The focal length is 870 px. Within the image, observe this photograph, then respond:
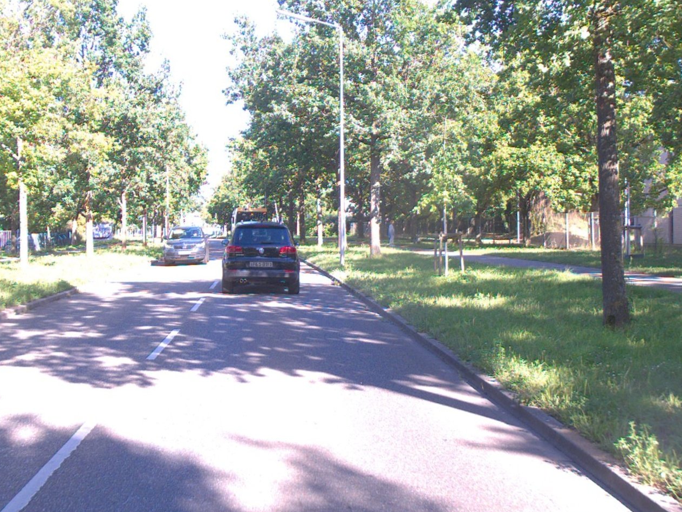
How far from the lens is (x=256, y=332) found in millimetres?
12892

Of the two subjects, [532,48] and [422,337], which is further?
[532,48]

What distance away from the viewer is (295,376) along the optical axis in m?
9.21

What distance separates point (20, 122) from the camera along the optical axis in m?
20.3

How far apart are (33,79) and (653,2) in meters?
15.2

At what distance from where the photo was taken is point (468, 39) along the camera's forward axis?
16079 millimetres

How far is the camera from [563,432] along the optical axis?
662 centimetres

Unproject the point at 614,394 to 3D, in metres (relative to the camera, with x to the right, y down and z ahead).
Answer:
(2.24, 1.08, 7.32)

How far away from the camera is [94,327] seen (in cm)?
1399

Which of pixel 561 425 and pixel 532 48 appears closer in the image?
pixel 561 425

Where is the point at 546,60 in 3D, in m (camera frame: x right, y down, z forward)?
(2.97, -2.70, 12.71)

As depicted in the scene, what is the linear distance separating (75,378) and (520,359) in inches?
180

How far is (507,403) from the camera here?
26.2 feet

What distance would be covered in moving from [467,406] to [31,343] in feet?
22.7

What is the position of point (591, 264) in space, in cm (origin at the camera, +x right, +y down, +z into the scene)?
(784, 25, 2786)

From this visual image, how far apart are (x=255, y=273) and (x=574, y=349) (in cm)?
1091

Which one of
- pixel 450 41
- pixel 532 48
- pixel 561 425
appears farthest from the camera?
pixel 450 41

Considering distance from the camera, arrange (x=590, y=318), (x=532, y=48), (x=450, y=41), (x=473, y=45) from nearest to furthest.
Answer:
(x=590, y=318), (x=532, y=48), (x=473, y=45), (x=450, y=41)

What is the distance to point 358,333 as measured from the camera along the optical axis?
43.4 feet

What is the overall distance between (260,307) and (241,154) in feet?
180

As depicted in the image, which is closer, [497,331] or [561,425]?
[561,425]

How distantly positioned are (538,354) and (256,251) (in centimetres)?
1079

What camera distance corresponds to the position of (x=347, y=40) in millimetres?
34057
